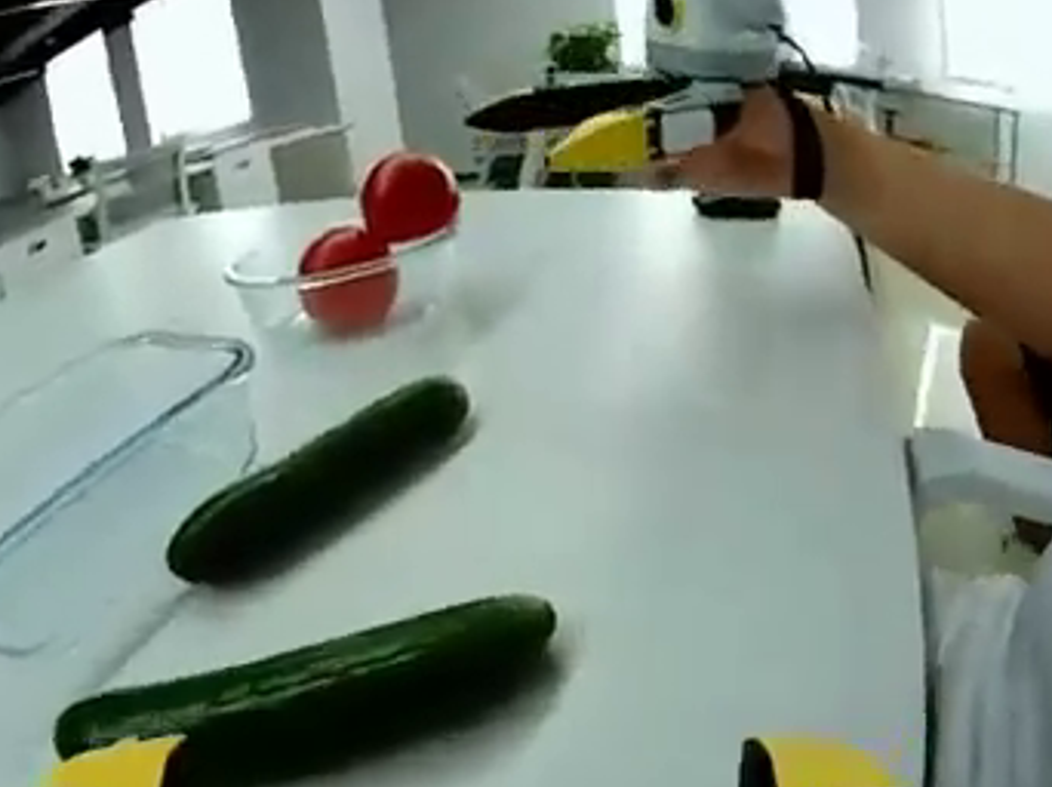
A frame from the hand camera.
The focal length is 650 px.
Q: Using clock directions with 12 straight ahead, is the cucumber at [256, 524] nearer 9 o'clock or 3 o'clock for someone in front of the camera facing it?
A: 3 o'clock
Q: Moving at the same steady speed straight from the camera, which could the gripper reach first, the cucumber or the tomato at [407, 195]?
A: the cucumber
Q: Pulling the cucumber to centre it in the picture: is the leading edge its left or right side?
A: right
